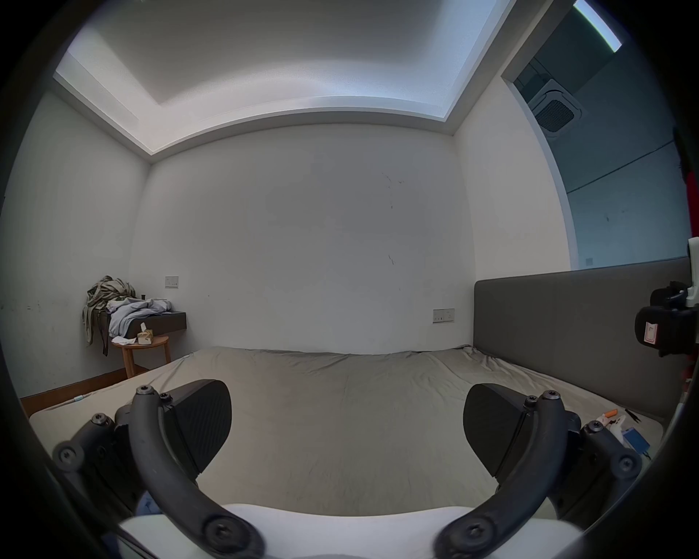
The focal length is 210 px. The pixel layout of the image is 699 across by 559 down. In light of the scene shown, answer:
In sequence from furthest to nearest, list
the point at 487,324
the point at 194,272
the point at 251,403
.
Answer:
the point at 194,272
the point at 487,324
the point at 251,403

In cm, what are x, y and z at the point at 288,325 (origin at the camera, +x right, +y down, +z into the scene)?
(-41.9, 30.7, 134.7)

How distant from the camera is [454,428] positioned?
0.486 metres

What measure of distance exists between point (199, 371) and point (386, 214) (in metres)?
1.525

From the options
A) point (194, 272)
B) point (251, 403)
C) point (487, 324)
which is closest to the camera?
point (251, 403)

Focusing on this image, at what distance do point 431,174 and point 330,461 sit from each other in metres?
1.813

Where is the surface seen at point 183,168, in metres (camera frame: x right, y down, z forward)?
(-1.606, -1.089, 1.380)

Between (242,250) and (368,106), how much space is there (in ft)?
5.066

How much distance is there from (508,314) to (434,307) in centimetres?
51.9

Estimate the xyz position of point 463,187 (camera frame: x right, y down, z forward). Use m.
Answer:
(0.943, -0.774, 1.437)

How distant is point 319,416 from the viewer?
0.608 m

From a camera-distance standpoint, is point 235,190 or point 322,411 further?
point 235,190

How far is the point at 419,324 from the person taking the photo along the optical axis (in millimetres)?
1368

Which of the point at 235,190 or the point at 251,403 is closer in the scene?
the point at 251,403

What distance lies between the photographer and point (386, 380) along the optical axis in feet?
2.997

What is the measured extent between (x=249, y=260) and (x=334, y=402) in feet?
3.629

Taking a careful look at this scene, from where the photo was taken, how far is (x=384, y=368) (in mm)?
1073

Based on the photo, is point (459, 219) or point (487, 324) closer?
point (487, 324)

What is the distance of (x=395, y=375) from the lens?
0.973m

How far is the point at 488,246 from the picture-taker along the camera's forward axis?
123.2 cm

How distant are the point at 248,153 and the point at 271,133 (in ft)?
0.881

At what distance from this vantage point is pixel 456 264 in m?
1.397

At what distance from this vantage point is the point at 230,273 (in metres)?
1.355
